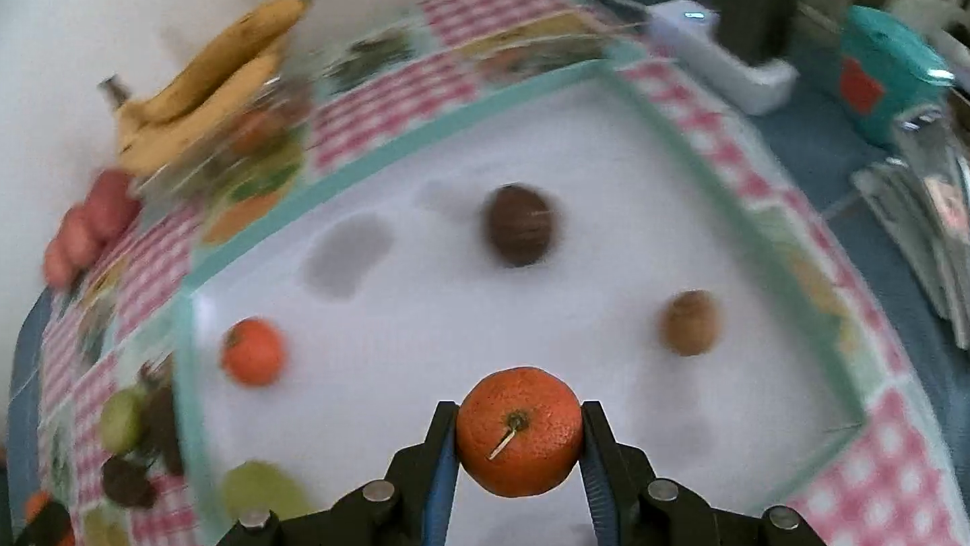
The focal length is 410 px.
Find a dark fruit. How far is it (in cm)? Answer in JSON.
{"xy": [518, 214], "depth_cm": 17.1}
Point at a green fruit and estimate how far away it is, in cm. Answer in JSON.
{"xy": [256, 484], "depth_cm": 13.8}
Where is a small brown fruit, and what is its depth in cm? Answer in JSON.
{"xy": [690, 326], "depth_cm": 14.9}
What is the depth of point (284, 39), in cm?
25.4
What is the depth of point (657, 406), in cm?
16.1
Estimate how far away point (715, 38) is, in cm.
21.0
